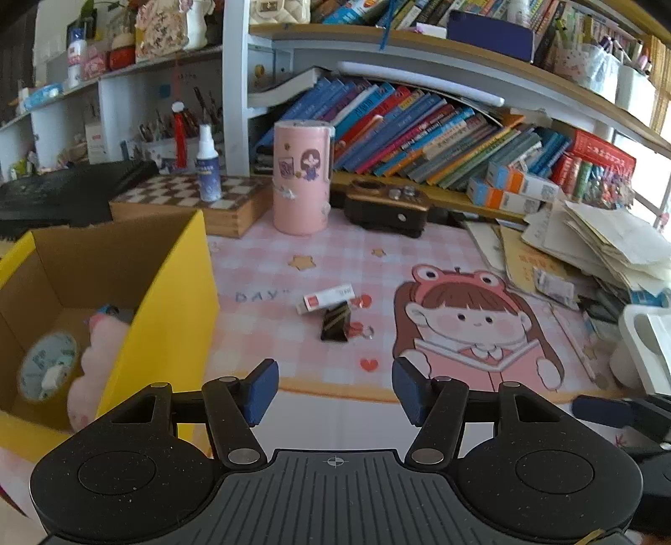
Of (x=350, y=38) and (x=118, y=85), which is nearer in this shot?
(x=350, y=38)

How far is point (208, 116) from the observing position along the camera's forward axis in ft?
2.107

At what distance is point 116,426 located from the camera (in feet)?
0.199

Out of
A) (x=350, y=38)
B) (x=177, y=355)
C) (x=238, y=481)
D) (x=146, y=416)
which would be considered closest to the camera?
(x=238, y=481)

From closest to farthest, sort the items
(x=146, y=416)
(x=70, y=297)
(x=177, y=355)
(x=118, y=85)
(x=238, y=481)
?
(x=238, y=481), (x=146, y=416), (x=177, y=355), (x=70, y=297), (x=118, y=85)

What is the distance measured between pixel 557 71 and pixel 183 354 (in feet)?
2.320

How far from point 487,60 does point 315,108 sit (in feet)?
1.088

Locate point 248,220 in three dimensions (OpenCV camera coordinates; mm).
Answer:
(-136, -104, 457)

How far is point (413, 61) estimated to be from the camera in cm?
50.3

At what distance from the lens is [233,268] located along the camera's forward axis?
38.3cm

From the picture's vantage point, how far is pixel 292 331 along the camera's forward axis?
30.9cm

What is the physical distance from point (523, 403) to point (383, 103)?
0.566m

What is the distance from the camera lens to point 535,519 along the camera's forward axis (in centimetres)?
3.6

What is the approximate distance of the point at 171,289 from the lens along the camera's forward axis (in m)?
0.193

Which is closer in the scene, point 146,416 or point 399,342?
point 146,416

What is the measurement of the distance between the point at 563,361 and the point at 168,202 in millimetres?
596

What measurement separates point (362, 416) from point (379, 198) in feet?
1.085

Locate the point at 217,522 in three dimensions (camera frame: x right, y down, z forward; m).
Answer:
(-0.021, 0.040, 0.040)

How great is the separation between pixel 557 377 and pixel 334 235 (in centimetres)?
36.2

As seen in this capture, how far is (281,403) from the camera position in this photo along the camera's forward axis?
9.59 inches

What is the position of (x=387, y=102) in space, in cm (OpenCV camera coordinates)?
(9.3, -34.4, 49.8)

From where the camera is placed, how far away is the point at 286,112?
0.540 m

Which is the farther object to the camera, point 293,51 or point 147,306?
point 293,51
